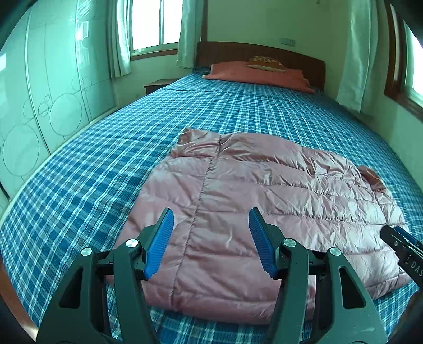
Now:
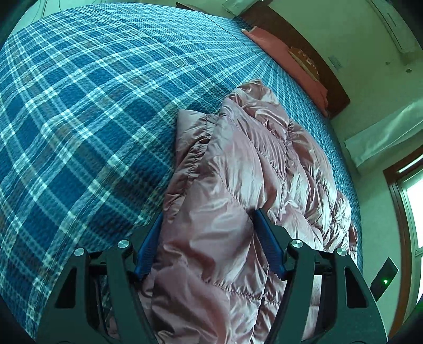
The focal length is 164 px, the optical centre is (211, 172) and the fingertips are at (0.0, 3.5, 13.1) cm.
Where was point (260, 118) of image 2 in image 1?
[188, 154]
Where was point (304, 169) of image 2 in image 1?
[239, 161]
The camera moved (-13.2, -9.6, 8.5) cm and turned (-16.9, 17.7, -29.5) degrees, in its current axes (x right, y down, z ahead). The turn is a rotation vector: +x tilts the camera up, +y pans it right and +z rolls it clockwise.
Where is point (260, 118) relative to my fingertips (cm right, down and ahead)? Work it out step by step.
Same point in image 1: (188, 154)
Lens distortion: small
Corrected for the turn = (188, 154) rotated by (16.9, -17.7, 29.5) degrees = (158, 74)
Shift in x = 158 - 260 = -102 px
Pixels from centre = 158 - 211 = -53 px
Depth = (focal length * move right - pixels from centre * move ahead) / shift = (164 * (-13.2) - (-53) * 8.5) / (-102) = (-2164.8 - (-450.5)) / (-102) = -1714.3 / (-102) = 16.8 cm
Right of the camera ~ 5.3 cm
Down from the camera ~ -5.8 cm
Offset = (right, down, depth) - fingertips = (5.3, -5.8, 16.8) - (0.0, 3.5, 13.1) = (5.3, -9.3, 3.7) cm
Between the fingers? no
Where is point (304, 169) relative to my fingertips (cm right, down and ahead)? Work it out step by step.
Same point in image 1: (239, 161)
Lens distortion: too large to triangulate
Depth by eye ~ 19.8 cm
Right of the camera ~ 12.6 cm
Down from the camera ~ -0.4 cm
Offset = (right, down, depth) - fingertips = (12.6, -0.4, 19.8) - (0.0, 3.5, 13.1) = (12.6, -3.9, 6.7) cm
Between the fingers? no
